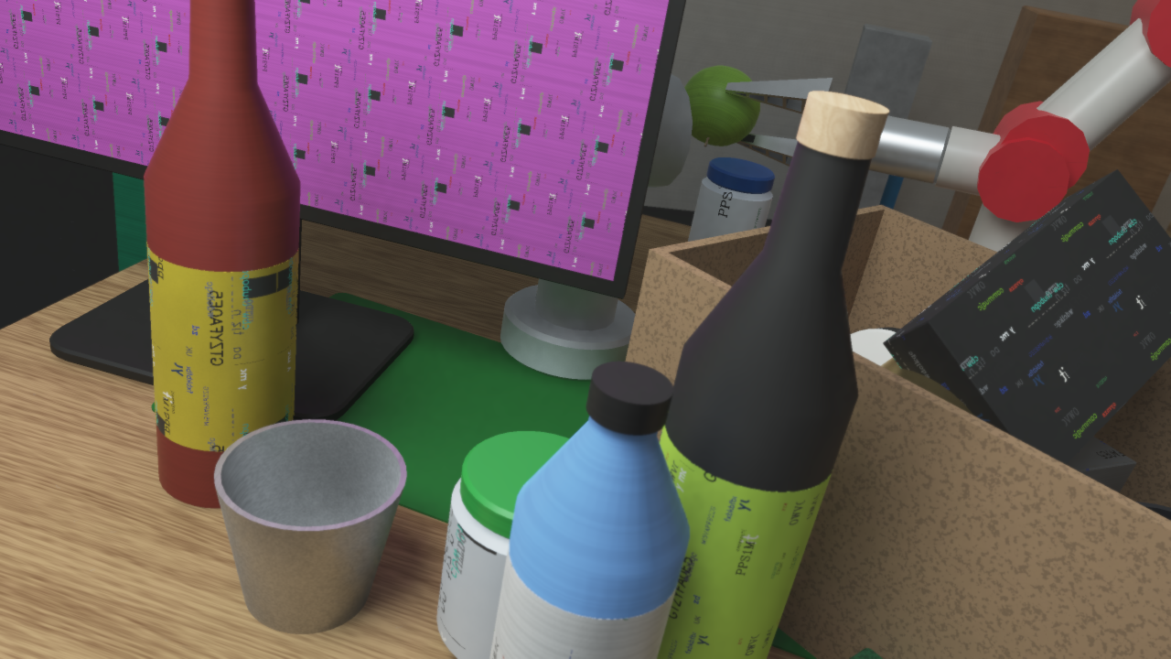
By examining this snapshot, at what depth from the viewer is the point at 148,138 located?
2.092 feet

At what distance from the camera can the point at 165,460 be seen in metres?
0.522

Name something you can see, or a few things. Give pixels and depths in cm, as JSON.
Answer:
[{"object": "box", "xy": [1054, 321], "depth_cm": 46.1}, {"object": "cup", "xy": [308, 492], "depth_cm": 49.8}]

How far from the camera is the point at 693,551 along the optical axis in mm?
393

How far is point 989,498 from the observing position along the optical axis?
0.409m

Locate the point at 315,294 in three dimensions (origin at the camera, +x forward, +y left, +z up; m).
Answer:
(0.763, 0.226, 0.029)

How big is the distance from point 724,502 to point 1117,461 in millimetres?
311

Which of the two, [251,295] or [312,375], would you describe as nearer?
[251,295]

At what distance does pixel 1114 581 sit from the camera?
37.6 centimetres

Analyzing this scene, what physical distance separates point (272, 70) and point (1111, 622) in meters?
0.557

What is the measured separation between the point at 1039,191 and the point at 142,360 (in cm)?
76.5

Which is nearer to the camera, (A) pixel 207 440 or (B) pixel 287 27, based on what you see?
(A) pixel 207 440

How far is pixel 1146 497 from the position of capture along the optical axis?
0.597m

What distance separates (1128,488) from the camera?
23.79 inches

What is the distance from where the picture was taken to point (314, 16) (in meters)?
0.575

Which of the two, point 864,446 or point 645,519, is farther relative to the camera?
point 864,446

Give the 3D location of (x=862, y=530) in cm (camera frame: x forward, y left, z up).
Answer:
(46.3, -14.0, -10.2)

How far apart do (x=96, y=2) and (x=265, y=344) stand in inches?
11.49
